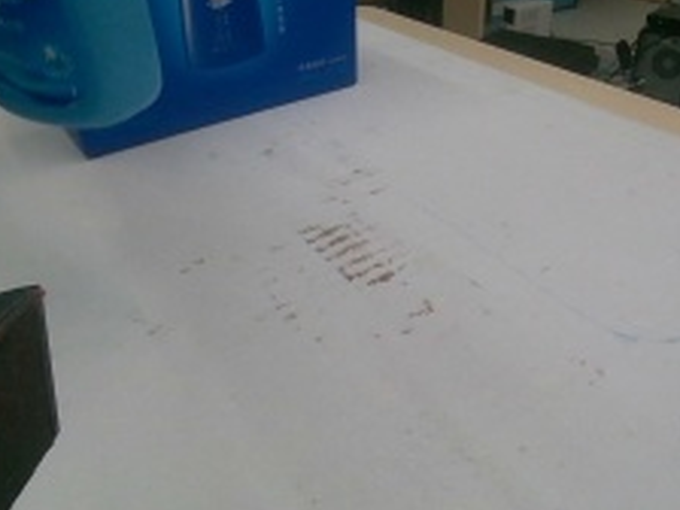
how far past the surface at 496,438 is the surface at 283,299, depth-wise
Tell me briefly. Around 88 mm deeper.
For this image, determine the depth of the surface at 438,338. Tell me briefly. Looks like 320 mm.
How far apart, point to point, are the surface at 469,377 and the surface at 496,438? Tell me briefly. 36 mm or so.
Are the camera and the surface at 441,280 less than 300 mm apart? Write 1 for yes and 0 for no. 0
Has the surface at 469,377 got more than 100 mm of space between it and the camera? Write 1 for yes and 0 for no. 1
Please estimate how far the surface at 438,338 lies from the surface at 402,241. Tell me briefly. Approximately 87 mm.
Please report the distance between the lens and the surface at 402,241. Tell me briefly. Estimated at 392 mm.
